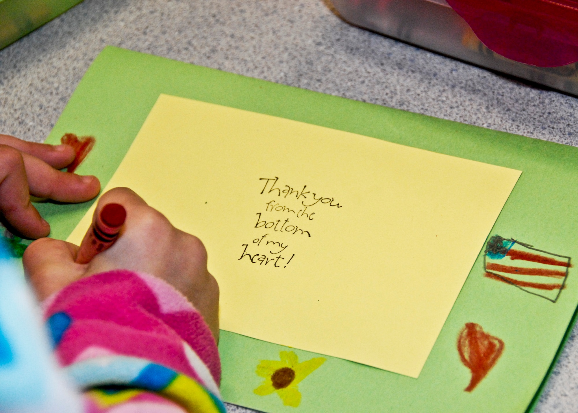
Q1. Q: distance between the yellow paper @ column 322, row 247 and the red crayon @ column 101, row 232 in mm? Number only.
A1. 90

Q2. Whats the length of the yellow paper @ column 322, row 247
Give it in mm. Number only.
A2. 138

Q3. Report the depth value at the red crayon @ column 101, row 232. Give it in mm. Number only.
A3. 285

